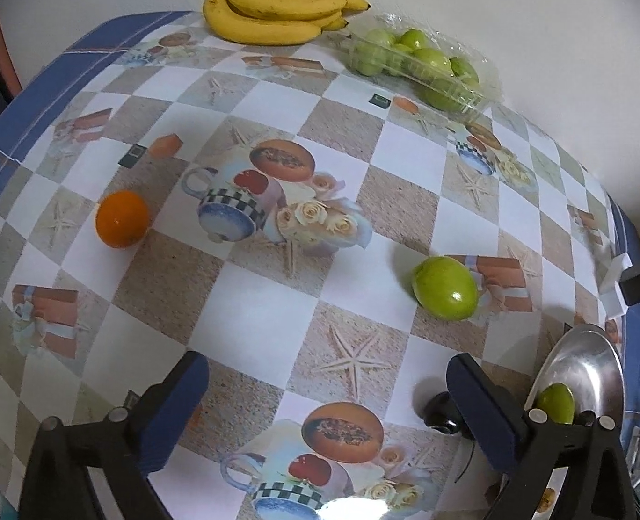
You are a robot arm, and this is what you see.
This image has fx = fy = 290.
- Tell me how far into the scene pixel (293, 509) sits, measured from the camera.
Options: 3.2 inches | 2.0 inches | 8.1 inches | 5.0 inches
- 5.0 inches
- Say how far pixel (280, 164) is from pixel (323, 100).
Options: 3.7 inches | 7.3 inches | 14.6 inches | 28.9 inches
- 3.7 inches
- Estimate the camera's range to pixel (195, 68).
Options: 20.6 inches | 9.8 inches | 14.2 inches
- 9.8 inches
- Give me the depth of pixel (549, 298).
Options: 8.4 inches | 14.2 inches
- 8.4 inches
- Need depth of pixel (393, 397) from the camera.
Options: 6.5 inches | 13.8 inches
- 6.5 inches
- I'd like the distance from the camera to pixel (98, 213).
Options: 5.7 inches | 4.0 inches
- 5.7 inches
